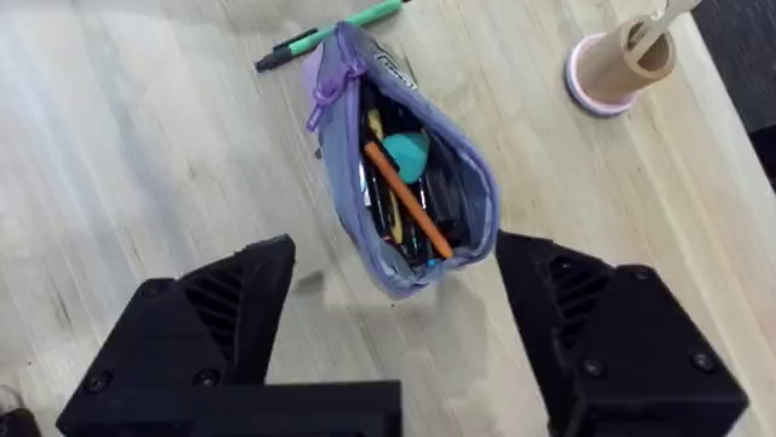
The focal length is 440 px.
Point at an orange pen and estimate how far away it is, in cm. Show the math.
Pixel: (408, 199)
Opposite edges: (367, 143), (449, 256)
Size in pixels = sqrt((449 - 367)**2 + (256 - 143)**2) = 140 px
Actual size ~ 11.1 cm
Distance from the camera = focal length * actual size / size in pixels = 440 * 11.1 / 140 = 34.9 cm
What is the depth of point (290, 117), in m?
0.386
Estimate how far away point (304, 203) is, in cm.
38.1
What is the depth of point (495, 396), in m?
0.391
